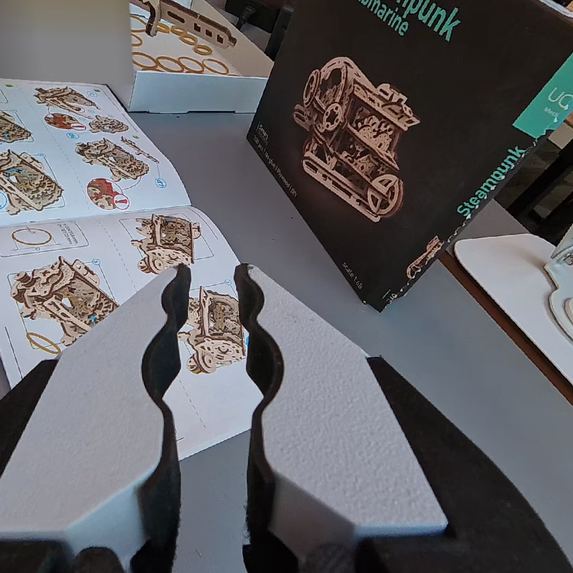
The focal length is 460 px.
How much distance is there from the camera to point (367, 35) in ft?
0.953

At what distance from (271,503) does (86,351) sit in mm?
50

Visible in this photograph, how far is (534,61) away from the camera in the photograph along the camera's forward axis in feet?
0.727

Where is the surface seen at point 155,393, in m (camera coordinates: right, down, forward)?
(-0.030, 0.025, 0.099)

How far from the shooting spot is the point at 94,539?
6.0 centimetres

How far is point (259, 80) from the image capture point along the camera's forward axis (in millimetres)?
418

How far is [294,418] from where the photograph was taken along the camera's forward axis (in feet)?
0.266

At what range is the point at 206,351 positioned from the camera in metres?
0.227

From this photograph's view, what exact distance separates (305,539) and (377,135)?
262 mm

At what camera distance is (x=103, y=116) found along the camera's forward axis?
32.6cm

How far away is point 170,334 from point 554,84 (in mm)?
203

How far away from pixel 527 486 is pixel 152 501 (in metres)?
0.263

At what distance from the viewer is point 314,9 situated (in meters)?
0.322

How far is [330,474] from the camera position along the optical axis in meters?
0.072

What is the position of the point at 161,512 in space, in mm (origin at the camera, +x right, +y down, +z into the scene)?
(-21, 37, 70)

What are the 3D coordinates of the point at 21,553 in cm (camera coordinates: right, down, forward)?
(-3.6, 3.6, 5.4)
